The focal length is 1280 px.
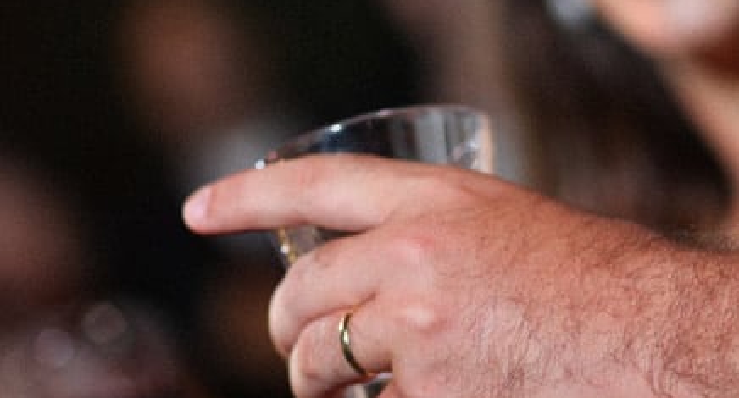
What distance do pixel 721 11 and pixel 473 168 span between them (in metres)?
0.90

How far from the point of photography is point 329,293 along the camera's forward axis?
88cm

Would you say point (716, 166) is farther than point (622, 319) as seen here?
Yes

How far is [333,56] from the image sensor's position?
14.0 ft

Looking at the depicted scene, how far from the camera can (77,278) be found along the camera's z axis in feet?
11.6

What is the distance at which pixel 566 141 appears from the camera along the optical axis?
2.10m

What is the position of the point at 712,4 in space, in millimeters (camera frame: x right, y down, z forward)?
(477, -271, 1762)

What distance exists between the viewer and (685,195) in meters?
2.04

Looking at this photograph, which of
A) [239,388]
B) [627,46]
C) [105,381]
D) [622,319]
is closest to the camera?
[622,319]

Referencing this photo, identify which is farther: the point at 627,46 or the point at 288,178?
the point at 627,46

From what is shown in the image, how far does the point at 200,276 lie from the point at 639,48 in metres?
1.63

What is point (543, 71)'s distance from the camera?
2109mm

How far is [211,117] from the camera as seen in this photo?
373 cm

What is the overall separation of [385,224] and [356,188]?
34 millimetres

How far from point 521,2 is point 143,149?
2455mm

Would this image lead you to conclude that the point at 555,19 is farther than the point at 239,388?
No

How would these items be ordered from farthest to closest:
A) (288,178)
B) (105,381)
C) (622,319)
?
1. (105,381)
2. (288,178)
3. (622,319)

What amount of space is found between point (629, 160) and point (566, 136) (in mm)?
108

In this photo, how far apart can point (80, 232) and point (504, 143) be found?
1.79m

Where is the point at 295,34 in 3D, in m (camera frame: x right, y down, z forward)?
(-0.25, -0.55, 4.28)

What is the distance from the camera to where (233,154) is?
11.9 ft

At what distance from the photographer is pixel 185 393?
1443 mm

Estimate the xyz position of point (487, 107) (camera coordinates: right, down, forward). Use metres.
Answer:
(0.21, -0.16, 2.24)
